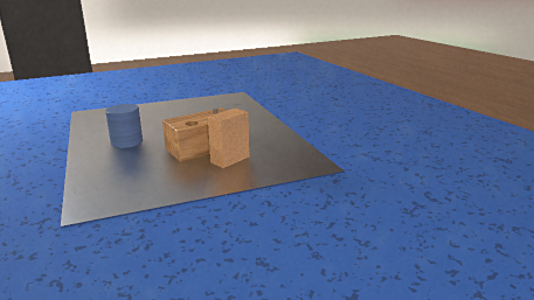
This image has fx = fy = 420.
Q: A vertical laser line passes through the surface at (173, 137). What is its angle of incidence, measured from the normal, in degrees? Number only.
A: 89
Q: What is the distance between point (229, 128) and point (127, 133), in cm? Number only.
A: 18
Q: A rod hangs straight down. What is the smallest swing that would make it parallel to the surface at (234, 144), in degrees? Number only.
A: 0
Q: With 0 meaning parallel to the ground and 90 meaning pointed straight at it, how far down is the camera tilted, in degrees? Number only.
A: 24
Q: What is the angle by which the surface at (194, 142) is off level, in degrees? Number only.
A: 90
